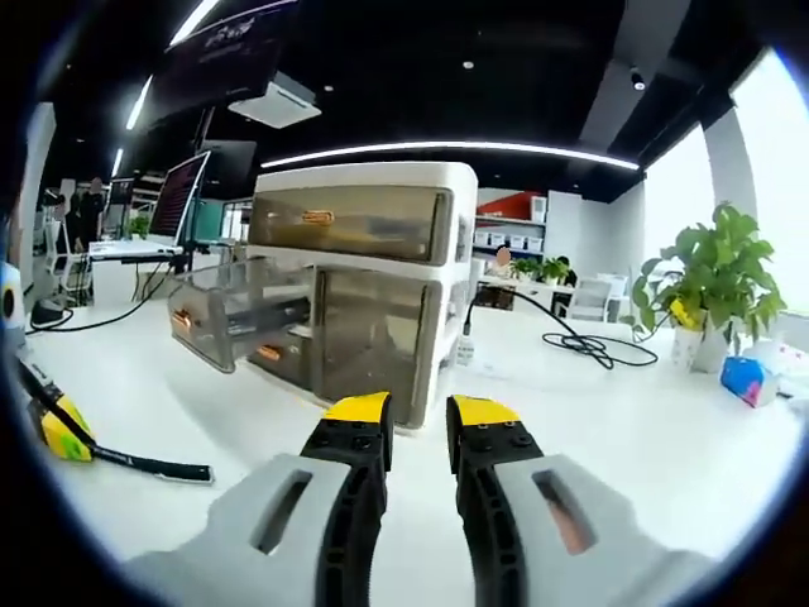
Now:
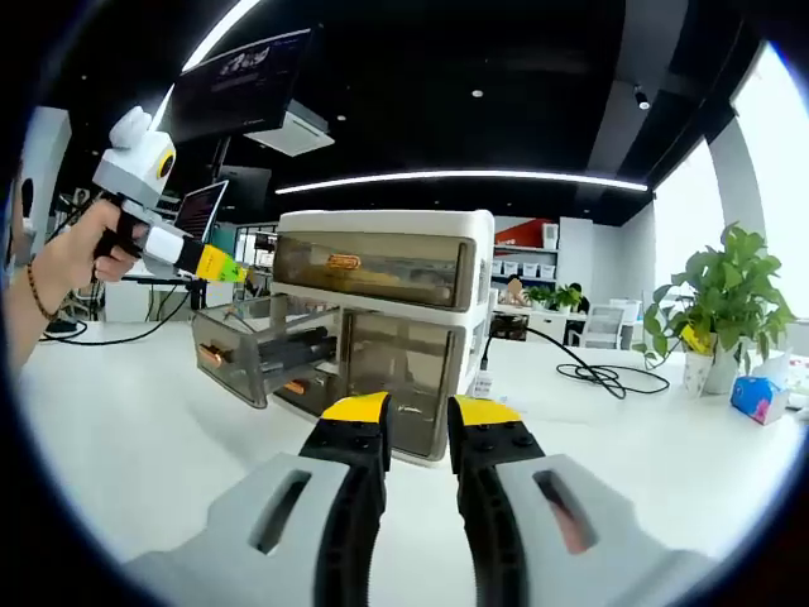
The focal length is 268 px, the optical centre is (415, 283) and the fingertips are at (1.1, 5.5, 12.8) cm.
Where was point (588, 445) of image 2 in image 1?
[575, 416]
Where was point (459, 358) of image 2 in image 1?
[435, 315]
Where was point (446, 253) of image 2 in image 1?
[422, 204]
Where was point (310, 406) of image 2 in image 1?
[287, 374]
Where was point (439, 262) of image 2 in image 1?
[414, 214]
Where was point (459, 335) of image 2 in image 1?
[435, 291]
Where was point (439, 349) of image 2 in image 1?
[415, 307]
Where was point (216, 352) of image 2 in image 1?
[185, 316]
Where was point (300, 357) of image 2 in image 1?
[274, 321]
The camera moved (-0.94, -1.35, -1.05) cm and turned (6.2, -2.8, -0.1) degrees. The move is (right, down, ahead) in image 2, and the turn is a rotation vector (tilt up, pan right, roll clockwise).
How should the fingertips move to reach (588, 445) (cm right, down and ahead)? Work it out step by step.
In image 1: (575, 416)
Lens distortion: too large to triangulate
Depth ≈ 21.8 cm
Right of the camera ≈ 20.0 cm
Down from the camera ≈ 18.9 cm
Offset = (right, down, depth) − fingertips = (20.0, 18.9, 21.8) − (1.1, 5.5, 12.8) = (18.9, 13.4, 9.0) cm
Between the fingers? no
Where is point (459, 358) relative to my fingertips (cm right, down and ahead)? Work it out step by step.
In image 1: (435, 315)
Lens distortion: too large to triangulate
Depth ≈ 20.3 cm
Right of the camera ≈ 3.5 cm
Down from the camera ≈ 6.0 cm
Offset = (right, down, depth) − fingertips = (3.5, 6.0, 20.3) − (1.1, 5.5, 12.8) = (2.4, 0.5, 7.5) cm
Between the fingers? no
